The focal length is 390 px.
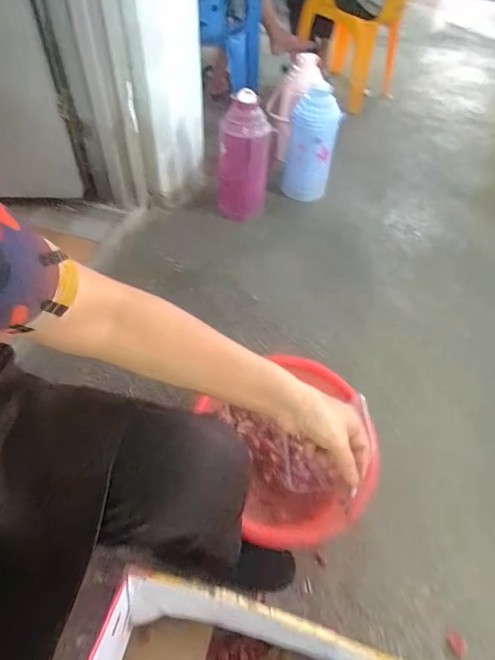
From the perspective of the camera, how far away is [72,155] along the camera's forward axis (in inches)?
43.48

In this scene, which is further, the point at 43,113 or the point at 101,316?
the point at 43,113

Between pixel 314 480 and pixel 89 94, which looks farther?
pixel 89 94

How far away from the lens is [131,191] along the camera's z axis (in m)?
1.198

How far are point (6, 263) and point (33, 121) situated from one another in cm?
103.8

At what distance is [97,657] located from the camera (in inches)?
21.09

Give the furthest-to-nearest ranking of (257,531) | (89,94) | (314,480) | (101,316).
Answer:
(89,94)
(314,480)
(257,531)
(101,316)

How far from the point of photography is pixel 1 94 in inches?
39.13

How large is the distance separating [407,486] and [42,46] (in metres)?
1.290

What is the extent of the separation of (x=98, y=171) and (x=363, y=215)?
2.868 ft

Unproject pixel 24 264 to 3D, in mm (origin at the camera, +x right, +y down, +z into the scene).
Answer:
(-157, -48, 275)

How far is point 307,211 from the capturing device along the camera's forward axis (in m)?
1.318

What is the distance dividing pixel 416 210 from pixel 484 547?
1.095 m

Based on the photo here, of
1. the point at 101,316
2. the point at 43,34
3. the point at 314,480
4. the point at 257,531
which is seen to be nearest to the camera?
the point at 101,316

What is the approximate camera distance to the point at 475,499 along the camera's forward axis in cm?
77.5

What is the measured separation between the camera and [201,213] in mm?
1285

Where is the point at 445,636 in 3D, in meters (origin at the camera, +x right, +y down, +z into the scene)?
(0.323, 0.493, 0.661)

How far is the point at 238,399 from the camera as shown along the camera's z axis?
40.6 centimetres

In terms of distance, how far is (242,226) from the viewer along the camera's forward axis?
123.9 cm

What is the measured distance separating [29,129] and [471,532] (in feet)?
4.681

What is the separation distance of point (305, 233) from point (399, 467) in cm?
74.5

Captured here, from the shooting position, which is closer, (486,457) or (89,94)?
(486,457)

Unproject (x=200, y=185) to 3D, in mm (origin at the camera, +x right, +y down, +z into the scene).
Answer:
(-178, -555, 1435)
